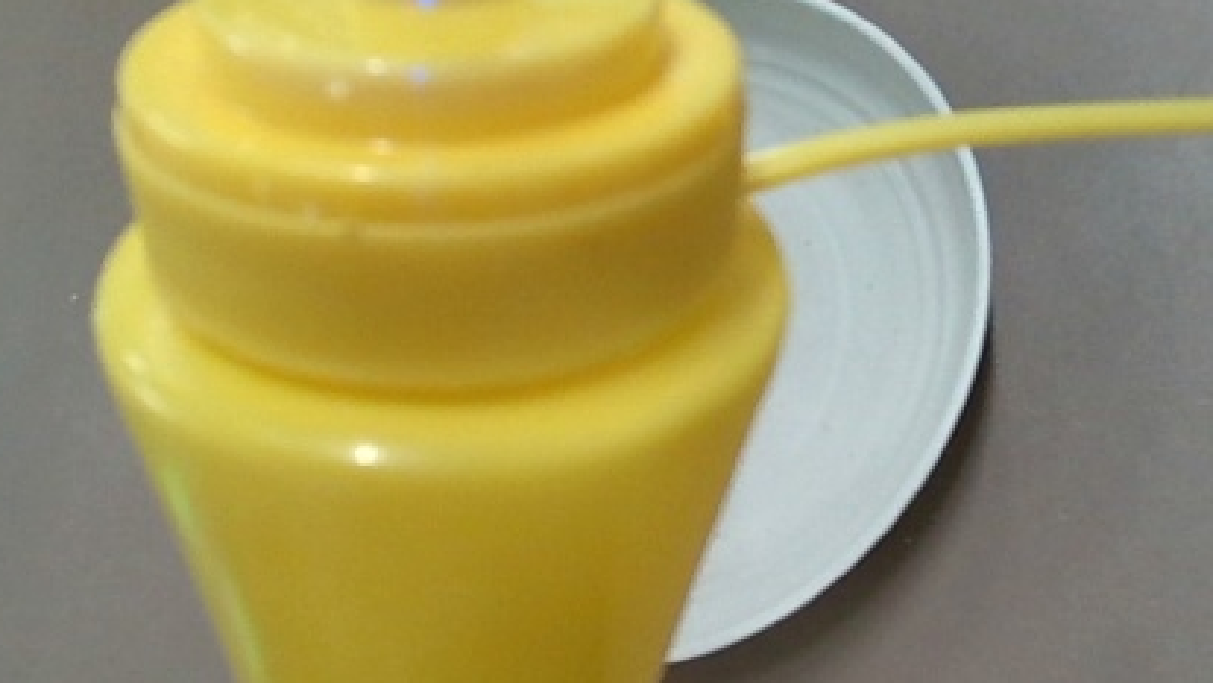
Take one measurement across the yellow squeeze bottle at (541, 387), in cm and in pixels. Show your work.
Real size ≈ 3.8 cm
Opposite edges: (146, 464), (779, 341)
Size in pixels = sqrt((779 - 146)^2 + (464 - 341)^2) = 645 px
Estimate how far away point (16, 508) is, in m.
0.441
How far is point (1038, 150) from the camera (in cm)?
29.3
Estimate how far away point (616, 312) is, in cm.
6.1
